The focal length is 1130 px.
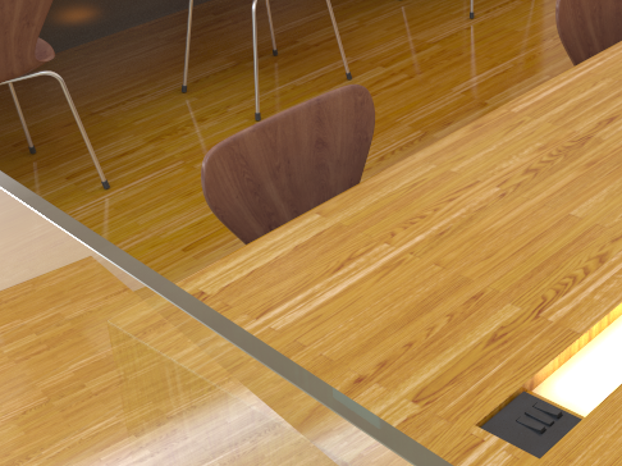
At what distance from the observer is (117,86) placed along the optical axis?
3.87 metres

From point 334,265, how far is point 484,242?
225 millimetres

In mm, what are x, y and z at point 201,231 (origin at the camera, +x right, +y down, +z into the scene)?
(-279, -6, 2987)

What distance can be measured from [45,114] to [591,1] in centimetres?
192

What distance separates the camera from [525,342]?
1452 mm

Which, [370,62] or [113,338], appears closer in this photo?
[113,338]

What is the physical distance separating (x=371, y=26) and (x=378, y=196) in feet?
8.24

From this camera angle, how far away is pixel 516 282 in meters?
1.57

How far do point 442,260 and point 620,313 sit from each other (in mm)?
269

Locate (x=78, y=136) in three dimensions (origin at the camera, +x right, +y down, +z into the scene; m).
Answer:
(-0.70, -0.30, 3.55)

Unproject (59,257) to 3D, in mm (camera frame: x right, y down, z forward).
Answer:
(-320, 31, 1506)

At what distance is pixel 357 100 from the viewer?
2.00 metres

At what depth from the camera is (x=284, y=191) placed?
1.94 meters

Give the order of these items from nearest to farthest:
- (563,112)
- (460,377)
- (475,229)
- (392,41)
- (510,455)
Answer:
1. (510,455)
2. (460,377)
3. (475,229)
4. (563,112)
5. (392,41)

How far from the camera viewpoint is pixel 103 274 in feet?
4.65

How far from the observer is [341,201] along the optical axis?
5.95 feet

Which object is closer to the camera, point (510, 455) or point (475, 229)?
point (510, 455)

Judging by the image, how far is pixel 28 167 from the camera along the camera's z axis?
339 centimetres

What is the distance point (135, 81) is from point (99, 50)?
354mm

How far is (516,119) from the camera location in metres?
2.03

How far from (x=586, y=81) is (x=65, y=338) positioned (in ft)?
3.67

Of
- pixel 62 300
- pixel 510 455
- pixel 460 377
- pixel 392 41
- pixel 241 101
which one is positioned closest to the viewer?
pixel 510 455

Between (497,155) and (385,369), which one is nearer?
(385,369)
